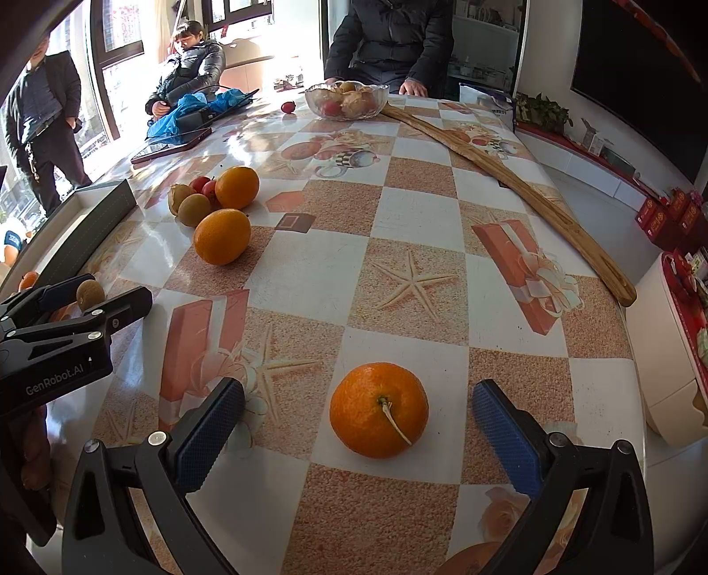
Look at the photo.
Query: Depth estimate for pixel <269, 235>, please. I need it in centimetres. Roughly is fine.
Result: 17 centimetres
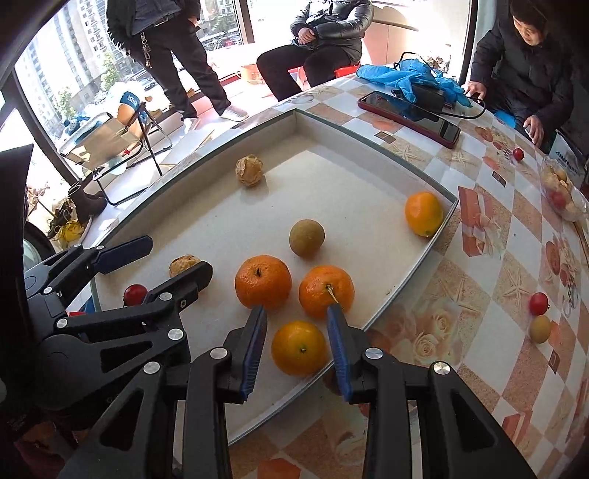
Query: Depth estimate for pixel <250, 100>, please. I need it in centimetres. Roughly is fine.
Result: 142 centimetres
